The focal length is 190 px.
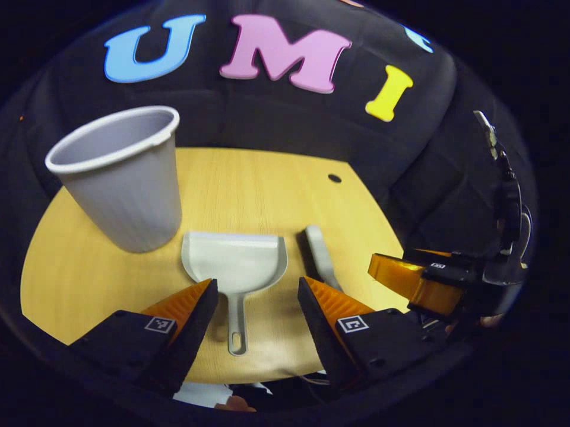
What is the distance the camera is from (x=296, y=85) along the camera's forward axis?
290 mm

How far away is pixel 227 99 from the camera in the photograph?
0.286 m

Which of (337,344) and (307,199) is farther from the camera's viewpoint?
(307,199)

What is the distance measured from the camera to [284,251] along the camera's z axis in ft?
0.790

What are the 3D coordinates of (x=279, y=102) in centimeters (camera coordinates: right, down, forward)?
(0.0, -24.9, 31.8)

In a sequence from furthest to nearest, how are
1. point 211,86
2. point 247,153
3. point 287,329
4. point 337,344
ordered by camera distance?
1. point 247,153
2. point 211,86
3. point 287,329
4. point 337,344

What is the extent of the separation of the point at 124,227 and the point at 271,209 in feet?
0.701

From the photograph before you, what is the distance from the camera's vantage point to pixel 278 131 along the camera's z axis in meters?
0.381

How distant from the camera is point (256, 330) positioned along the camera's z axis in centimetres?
17.1

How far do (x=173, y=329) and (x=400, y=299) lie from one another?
33.2 cm

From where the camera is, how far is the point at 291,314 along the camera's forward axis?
0.194 metres

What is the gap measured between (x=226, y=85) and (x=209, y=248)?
32.0 centimetres

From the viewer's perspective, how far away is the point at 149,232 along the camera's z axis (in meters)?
0.167

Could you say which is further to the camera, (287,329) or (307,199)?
(307,199)

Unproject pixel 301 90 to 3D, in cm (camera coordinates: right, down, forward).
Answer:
(4.6, -27.6, 30.3)

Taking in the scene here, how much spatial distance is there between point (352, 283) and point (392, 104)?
0.476 m

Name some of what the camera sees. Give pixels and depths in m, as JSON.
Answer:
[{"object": "desk", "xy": [243, 184], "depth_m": 0.323}, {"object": "dustpan", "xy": [234, 261], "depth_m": 0.220}, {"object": "garbage bin", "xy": [124, 177], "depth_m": 0.103}]

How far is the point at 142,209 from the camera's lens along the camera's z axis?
13.9cm
